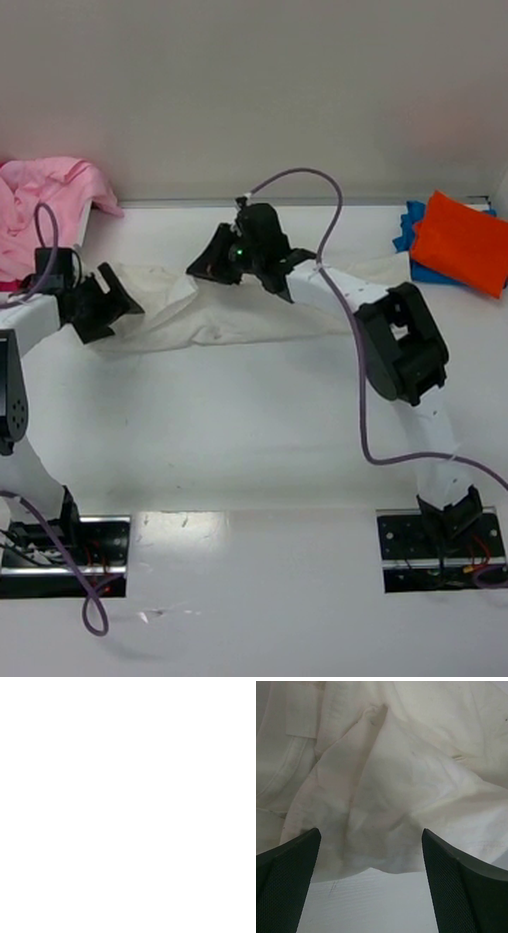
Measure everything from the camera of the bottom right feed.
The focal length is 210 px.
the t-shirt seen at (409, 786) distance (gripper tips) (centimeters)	5
